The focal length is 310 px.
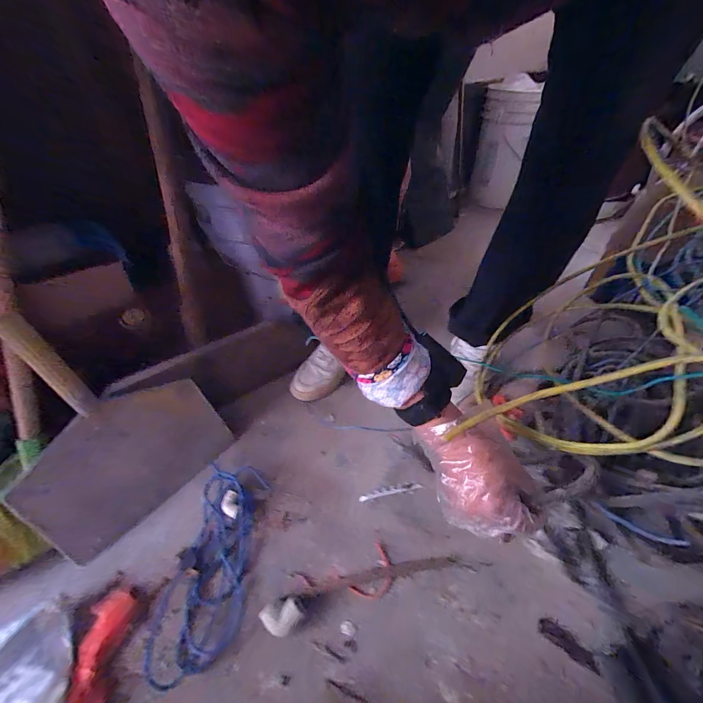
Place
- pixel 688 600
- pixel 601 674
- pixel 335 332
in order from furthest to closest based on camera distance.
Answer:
pixel 688 600
pixel 601 674
pixel 335 332

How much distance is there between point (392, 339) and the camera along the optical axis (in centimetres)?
29.3

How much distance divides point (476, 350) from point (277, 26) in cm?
55.1

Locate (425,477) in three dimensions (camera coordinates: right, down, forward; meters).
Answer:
(0.117, 0.200, 0.496)

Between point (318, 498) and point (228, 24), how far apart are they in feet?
1.657

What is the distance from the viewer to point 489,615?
38.1 cm

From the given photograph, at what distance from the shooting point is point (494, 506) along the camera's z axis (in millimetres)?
290

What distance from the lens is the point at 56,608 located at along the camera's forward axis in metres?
0.370

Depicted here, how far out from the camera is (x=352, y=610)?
38.7cm

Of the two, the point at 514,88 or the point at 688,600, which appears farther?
the point at 514,88

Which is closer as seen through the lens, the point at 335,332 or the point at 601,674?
the point at 335,332

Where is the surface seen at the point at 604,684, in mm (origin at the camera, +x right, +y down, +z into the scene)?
(271, 357, 334)

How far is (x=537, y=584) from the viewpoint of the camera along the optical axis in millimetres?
395

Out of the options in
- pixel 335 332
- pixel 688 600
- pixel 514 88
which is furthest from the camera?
pixel 514 88

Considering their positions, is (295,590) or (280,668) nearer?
(280,668)

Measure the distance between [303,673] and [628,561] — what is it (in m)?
0.430

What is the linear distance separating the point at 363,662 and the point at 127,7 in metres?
0.551

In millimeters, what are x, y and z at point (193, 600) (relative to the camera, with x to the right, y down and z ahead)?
(-199, 313, 392)

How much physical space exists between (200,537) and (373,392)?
34.8cm

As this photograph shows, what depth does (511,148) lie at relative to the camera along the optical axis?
1096mm

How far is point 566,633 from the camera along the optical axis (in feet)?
1.196

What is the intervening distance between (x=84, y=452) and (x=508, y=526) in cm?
52.7

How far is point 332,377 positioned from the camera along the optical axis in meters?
0.600
